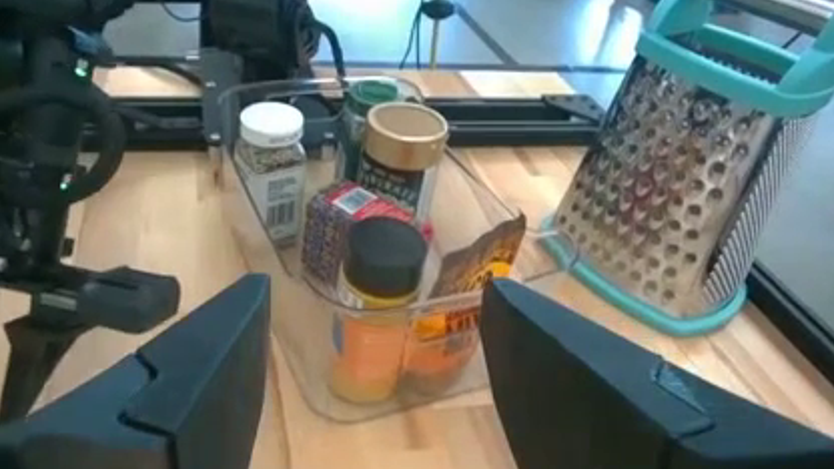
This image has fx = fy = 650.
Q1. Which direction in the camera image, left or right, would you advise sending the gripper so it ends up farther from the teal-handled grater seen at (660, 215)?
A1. left

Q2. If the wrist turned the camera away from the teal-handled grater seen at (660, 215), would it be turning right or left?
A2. left

